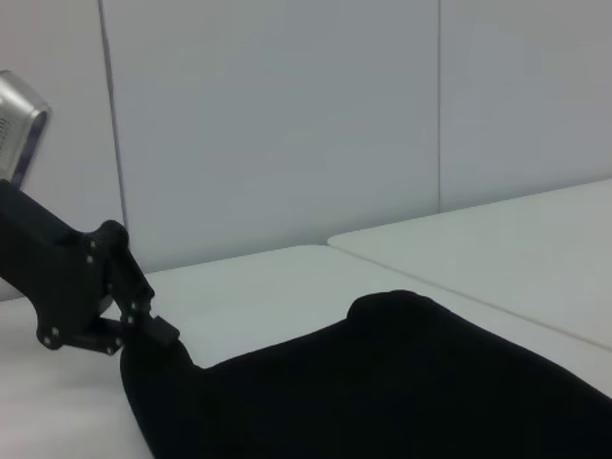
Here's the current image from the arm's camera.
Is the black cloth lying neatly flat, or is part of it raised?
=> Part of it is raised
Tell me the distance between the point seen at x=431, y=426 and point x=202, y=338. Report lengths in inches. A rough figure will do. Just the number.
=> 9
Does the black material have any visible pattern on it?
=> No, it looks plain black with no visible pattern.
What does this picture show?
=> A black robot gripper reaches in from the left and touches a piece of black cloth lying on a white surface in front of pale wall panels.
From the camera, how far is the point seen at x=431, y=426? Report lengths in inches. A rough figure will do. Just the number.
=> 18
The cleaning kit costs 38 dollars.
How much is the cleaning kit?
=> 38 dollars
